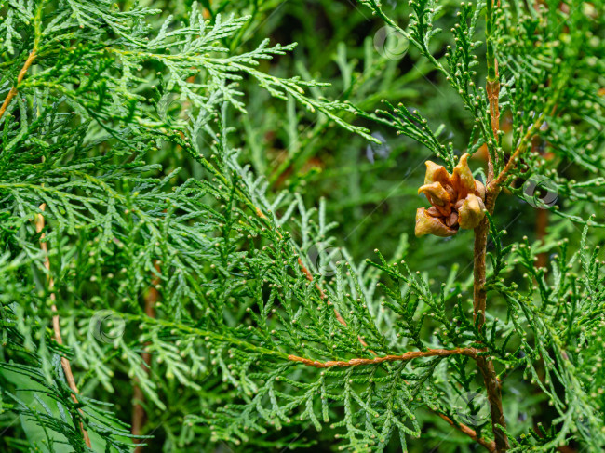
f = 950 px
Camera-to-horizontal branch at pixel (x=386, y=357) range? The horizontal branch at pixel (x=386, y=357) sits about 0.228 m away.
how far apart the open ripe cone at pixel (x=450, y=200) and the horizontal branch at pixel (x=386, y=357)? Around 0.041 m, point to point.
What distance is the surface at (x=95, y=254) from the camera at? 0.200 m, roughly.
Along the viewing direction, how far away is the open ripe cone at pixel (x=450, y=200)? That's 0.221 m.
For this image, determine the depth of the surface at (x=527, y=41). 0.202 m.
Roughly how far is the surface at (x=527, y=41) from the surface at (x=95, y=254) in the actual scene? Just about 0.101 m.
